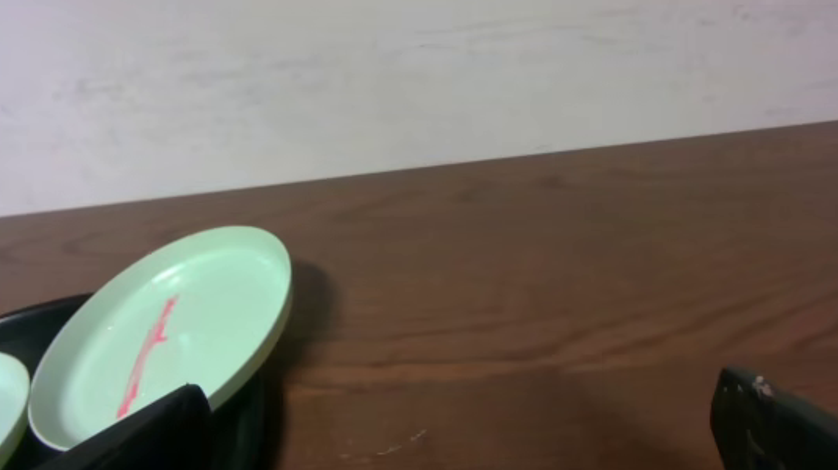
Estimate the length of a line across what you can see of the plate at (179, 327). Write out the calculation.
Physical span ≈ 18.3 cm
Edges: (38, 366), (290, 298)
Apparent span = √((290 − 38)² + (366 − 298)²) = 261 px
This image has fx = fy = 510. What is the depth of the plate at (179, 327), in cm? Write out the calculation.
Distance = focal length × physical span ÷ apparent span = 510 × 18.3 ÷ 261 = 35.8 cm
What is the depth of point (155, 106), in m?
0.58
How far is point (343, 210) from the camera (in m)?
0.56
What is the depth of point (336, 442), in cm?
29.5
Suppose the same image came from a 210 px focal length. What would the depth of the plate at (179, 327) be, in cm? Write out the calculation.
Distance = focal length × physical span ÷ apparent span = 210 × 18.3 ÷ 261 = 14.7 cm
